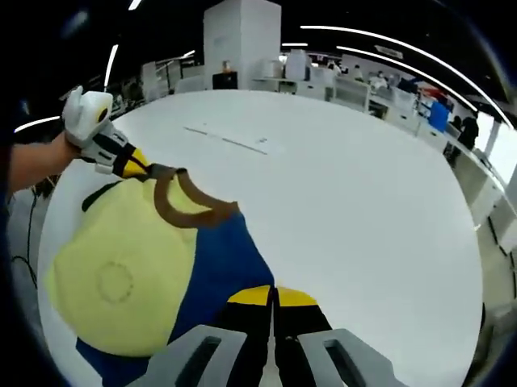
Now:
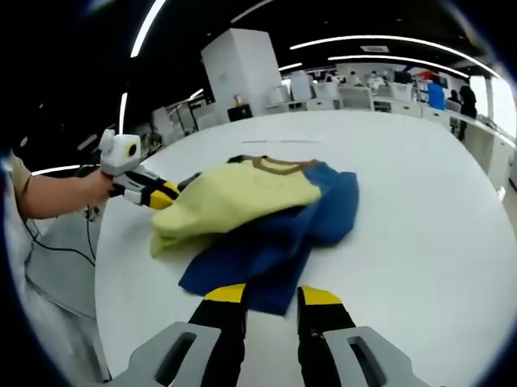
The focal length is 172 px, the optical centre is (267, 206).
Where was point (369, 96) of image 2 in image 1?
[367, 93]
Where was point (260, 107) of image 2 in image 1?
[247, 78]
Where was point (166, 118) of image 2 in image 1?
[153, 73]
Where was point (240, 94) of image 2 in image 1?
[230, 61]
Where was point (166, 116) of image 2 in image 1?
[154, 71]
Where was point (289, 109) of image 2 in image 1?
[278, 86]
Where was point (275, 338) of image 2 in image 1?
out of view
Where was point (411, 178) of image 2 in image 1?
[378, 288]
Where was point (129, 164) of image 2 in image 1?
moved
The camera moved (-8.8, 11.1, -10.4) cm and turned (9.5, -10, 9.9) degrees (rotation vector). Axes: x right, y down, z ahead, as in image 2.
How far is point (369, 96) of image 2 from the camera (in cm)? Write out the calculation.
Same point in image 1: (367, 93)
Lens distortion: too large to triangulate
Depth ~ 141.2 cm
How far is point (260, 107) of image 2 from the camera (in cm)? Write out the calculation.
Same point in image 1: (247, 78)
Lens distortion: too large to triangulate
Depth ~ 264.9 cm
